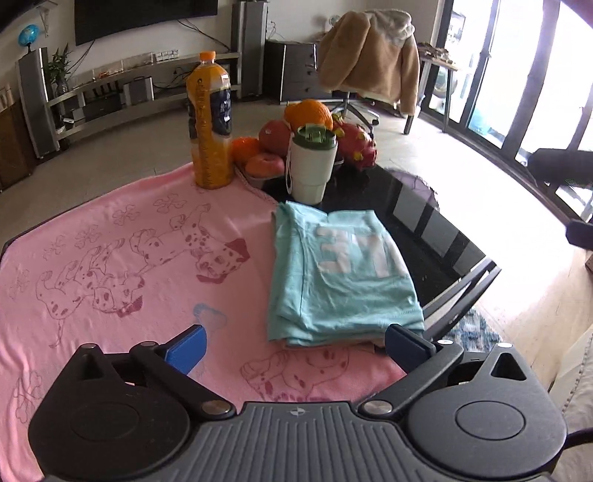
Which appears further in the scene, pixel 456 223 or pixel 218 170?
pixel 456 223

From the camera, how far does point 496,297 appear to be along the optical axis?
3.026 feet

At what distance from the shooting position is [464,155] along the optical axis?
6.313 feet

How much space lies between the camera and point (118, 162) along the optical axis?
1.394m

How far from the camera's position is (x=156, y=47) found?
4.950 feet

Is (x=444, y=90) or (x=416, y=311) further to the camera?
(x=444, y=90)

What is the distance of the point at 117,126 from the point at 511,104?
358.8cm

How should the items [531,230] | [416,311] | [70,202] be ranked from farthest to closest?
[531,230] → [70,202] → [416,311]

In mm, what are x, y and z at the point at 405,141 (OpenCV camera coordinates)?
(815, -912, 1879)

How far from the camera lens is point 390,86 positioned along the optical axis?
1.423 m

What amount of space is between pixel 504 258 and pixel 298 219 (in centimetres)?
121.2

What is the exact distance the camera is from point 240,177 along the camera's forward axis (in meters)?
0.586

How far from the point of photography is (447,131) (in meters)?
2.230

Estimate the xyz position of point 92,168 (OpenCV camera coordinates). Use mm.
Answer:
(-1349, -600, 1350)

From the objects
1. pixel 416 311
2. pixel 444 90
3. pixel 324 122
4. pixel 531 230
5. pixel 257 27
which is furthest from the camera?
pixel 444 90

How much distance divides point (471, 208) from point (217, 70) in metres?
1.490

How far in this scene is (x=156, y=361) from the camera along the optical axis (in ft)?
0.253

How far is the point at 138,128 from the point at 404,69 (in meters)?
2.029

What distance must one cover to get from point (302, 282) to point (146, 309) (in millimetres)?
235

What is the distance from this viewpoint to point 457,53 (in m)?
1.836

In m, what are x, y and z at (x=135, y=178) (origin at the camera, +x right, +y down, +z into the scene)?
(-0.896, -0.447, 1.271)

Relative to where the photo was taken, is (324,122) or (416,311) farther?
(324,122)

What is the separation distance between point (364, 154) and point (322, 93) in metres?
2.069
